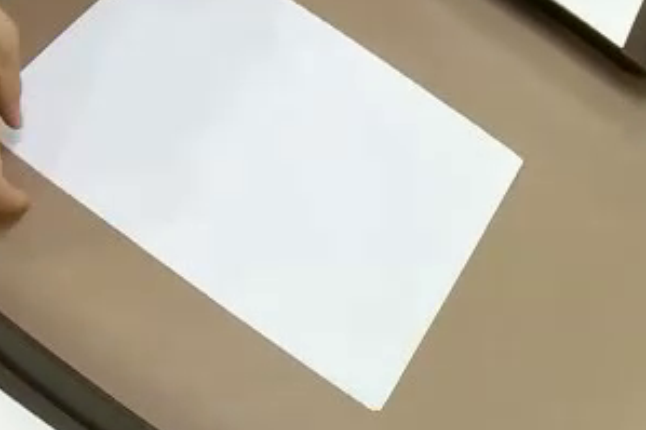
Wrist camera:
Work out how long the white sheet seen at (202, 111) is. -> 0.299 meters
